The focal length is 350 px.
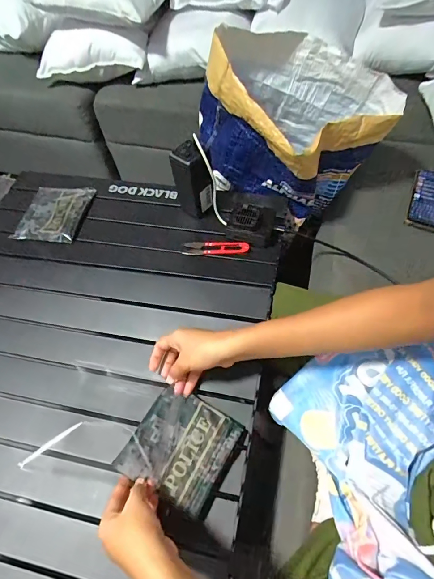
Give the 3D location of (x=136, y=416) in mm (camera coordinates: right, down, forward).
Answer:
(-112, 176, 483)

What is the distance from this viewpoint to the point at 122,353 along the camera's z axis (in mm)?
533

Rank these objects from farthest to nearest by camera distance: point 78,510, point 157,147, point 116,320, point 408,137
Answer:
point 157,147, point 408,137, point 116,320, point 78,510

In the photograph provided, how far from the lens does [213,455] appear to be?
1.438 ft

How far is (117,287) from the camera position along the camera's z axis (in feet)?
1.901

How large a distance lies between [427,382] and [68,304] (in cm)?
53.9

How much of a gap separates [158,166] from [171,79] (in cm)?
28.7

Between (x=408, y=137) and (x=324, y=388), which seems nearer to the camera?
(x=324, y=388)

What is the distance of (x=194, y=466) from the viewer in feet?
1.429

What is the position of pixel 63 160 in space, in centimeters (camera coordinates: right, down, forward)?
(-55.4, -46.7, 125.6)

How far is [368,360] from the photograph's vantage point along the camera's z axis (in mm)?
461

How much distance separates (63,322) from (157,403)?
22.1 cm

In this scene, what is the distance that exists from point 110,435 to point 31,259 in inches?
14.19

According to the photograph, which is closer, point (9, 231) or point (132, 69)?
point (9, 231)

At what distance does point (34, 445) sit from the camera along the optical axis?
0.477 meters

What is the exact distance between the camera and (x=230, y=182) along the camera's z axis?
2.312ft

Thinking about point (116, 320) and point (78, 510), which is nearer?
point (78, 510)

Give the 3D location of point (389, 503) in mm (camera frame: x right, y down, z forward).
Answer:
(208, 259, 421)

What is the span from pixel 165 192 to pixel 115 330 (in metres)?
0.319

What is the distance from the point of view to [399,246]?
0.659 metres

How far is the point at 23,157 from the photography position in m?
1.282

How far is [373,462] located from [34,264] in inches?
24.30

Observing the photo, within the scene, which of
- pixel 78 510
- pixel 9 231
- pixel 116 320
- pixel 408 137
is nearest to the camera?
pixel 78 510
